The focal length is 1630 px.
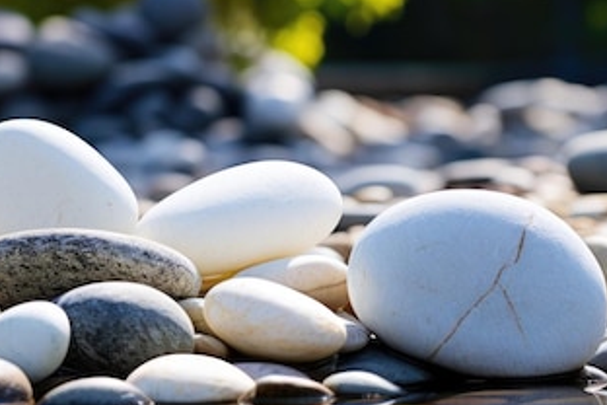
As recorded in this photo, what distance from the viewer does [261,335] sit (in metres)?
3.54

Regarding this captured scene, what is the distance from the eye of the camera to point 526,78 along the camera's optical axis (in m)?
18.7

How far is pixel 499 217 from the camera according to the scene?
3632 millimetres

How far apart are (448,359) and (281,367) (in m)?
0.37

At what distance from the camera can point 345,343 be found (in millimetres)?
3608

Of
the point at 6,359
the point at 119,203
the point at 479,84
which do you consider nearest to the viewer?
the point at 6,359

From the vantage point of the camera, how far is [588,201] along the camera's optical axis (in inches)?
224

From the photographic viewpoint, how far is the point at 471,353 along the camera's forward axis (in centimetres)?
354

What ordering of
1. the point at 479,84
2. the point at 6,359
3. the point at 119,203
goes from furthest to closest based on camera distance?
the point at 479,84 > the point at 119,203 > the point at 6,359

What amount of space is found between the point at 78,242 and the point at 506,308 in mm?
976

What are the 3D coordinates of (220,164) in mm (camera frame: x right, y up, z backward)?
(-476, 218, -9497)

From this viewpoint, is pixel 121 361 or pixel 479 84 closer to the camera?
pixel 121 361

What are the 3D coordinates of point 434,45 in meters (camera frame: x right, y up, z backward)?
(2.01, 2.40, -25.05)

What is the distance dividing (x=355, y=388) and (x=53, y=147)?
1.15 metres

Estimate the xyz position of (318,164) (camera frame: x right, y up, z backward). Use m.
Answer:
(0.09, 0.22, -9.71)

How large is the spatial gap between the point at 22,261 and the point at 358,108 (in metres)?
9.84

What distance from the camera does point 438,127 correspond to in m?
12.2

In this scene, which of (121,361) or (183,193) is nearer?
(121,361)

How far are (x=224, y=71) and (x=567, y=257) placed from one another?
28.9 ft

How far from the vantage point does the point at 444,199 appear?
12.1 feet

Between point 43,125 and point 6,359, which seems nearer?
point 6,359

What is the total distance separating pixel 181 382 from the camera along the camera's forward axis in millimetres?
3331

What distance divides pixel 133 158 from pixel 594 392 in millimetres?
6523
